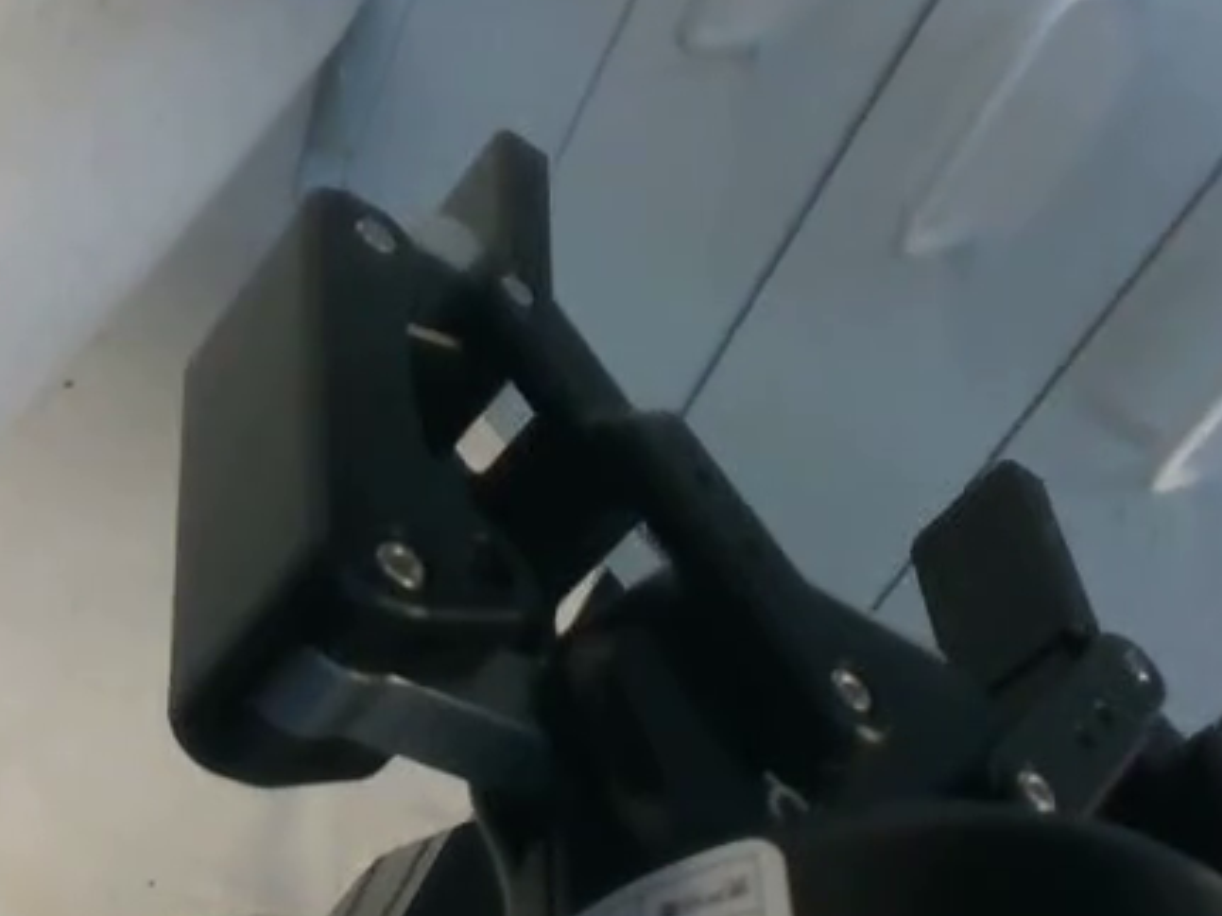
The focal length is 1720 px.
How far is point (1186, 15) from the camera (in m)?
0.34
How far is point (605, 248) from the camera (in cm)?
46.5
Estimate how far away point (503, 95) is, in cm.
48.2
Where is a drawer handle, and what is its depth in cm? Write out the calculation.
Position in the image: (1061, 66)
Edge pixels: (980, 98), (1089, 147)
Apparent span = √((1089 - 980)² + (147 - 98)²) = 120 px
Physical span ≈ 2.5 cm
Depth = focal length × physical span / apparent span = 1720 × 2.5 / 120 = 35.8 cm
